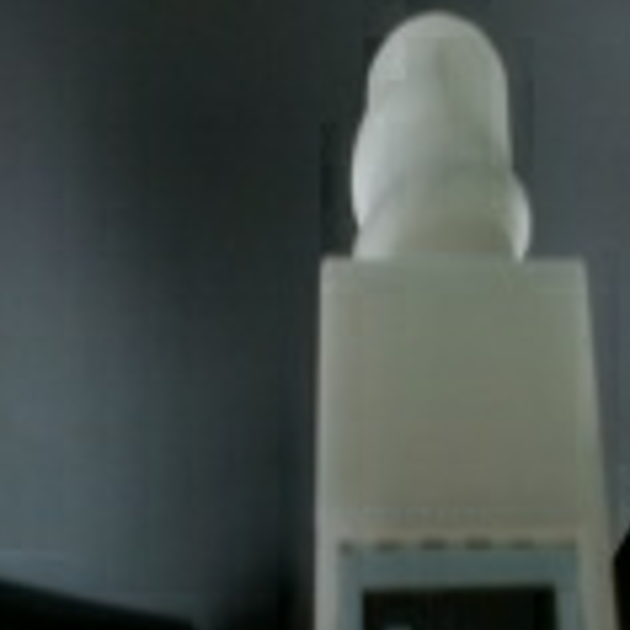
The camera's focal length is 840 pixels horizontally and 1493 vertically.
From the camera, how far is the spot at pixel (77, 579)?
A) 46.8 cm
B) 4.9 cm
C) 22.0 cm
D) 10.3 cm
A
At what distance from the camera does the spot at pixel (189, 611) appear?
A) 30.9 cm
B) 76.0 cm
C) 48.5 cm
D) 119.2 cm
C
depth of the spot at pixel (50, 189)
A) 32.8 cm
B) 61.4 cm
A
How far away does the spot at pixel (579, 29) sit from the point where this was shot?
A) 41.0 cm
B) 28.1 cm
B
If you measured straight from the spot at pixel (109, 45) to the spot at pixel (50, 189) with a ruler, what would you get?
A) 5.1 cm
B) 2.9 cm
A
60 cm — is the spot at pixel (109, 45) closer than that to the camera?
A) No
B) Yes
B
